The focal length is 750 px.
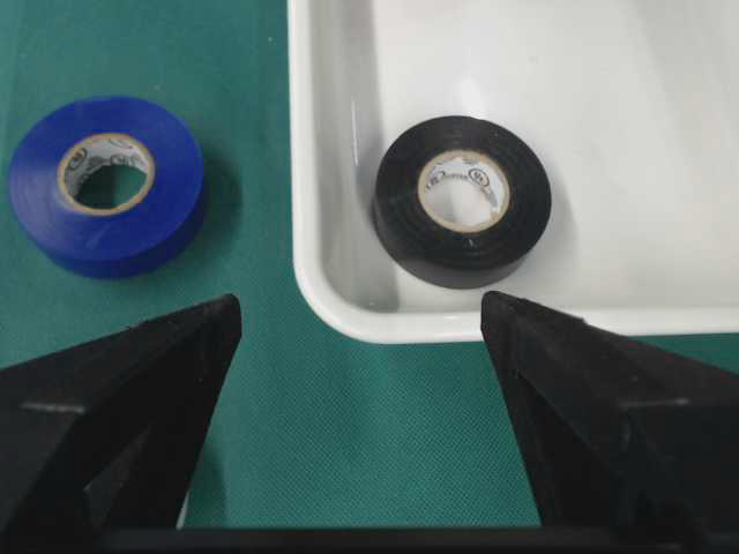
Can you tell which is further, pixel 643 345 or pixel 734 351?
pixel 734 351

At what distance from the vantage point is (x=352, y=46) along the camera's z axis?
347 millimetres

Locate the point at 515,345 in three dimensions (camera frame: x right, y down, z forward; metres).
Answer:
(0.027, 0.010, 0.132)

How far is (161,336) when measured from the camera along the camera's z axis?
0.12 metres

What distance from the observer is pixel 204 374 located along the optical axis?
135 millimetres

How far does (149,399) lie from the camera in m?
0.11

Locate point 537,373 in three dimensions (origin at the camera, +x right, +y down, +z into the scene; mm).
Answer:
(28, 14, 120)

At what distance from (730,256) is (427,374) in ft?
0.47

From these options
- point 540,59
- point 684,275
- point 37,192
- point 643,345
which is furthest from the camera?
point 540,59

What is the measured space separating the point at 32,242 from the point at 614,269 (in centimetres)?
23.6

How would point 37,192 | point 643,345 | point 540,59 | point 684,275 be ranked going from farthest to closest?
point 540,59 > point 684,275 > point 37,192 > point 643,345

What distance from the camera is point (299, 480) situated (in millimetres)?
269

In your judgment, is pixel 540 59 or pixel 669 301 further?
pixel 540 59

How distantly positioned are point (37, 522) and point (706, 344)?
28.0 centimetres

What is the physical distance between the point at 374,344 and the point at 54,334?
0.12 meters

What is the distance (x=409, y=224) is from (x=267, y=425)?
0.09 meters

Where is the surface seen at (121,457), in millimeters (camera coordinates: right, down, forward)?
(-40, 28, 124)

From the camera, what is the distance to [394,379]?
0.938ft

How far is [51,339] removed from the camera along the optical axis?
283 mm

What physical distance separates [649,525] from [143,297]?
0.24 meters

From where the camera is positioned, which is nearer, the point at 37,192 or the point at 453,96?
the point at 37,192

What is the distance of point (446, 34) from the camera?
0.35 m

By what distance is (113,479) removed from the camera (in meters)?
0.12
